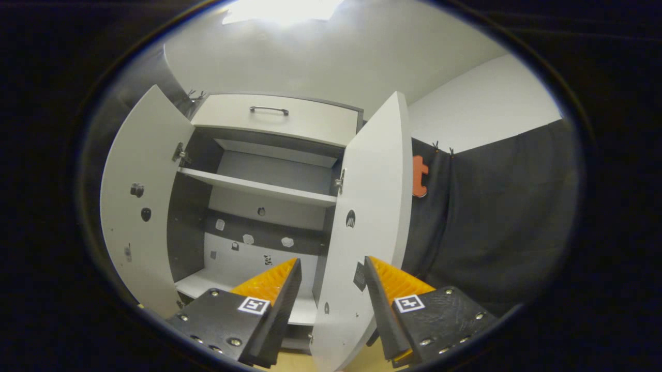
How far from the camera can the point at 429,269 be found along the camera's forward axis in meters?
0.694

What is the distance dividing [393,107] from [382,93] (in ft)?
7.329

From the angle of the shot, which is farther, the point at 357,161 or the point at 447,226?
the point at 447,226

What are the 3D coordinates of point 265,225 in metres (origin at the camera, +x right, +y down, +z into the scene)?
(-0.251, 0.153, 0.573)

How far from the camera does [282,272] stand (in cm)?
11.2

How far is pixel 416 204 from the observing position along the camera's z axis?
0.774 metres

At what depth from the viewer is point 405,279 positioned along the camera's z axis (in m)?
0.095

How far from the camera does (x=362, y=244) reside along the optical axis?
0.641ft

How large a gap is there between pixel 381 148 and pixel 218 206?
0.625 meters

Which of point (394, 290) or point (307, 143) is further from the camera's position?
point (307, 143)

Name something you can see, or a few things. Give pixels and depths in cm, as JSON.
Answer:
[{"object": "shoe cabinet", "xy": [269, 191], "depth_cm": 38.7}]

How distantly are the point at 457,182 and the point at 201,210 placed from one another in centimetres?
126.6

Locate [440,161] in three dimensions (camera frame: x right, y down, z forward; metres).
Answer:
(0.682, -0.196, 0.882)

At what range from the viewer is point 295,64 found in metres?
1.391

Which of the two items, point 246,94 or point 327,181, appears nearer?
point 246,94

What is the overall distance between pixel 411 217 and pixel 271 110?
0.780m

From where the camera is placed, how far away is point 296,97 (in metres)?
0.401

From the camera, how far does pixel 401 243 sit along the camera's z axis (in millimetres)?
135
